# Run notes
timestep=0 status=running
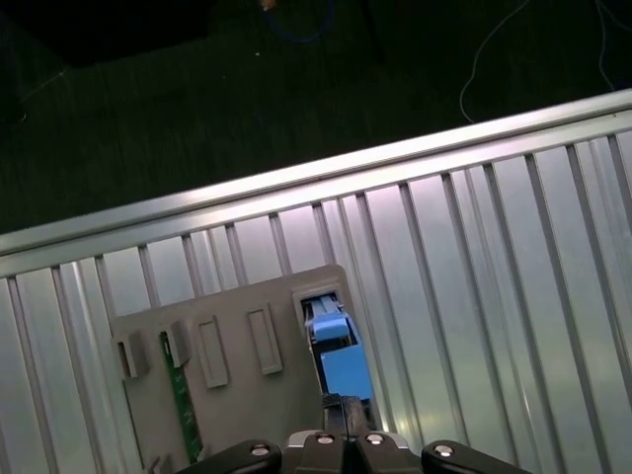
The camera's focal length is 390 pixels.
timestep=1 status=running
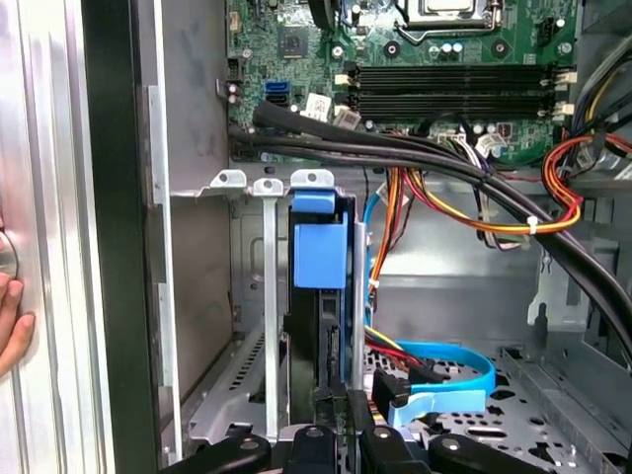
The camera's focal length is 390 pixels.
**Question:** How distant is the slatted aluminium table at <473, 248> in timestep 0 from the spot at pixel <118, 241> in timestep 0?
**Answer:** roughly 31.6 centimetres

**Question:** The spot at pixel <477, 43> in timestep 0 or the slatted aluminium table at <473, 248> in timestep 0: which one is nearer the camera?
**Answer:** the slatted aluminium table at <473, 248> in timestep 0

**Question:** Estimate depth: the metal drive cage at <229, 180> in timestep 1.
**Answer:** roughly 16.0 centimetres

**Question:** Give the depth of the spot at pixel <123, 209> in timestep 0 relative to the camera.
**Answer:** roughly 34.2 centimetres

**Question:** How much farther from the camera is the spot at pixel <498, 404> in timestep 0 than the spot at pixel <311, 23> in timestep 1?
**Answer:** 6.7 centimetres

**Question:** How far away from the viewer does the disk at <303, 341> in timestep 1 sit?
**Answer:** roughly 17.2 centimetres

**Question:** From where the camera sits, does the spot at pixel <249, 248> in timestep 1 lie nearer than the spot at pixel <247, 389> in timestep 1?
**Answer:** no

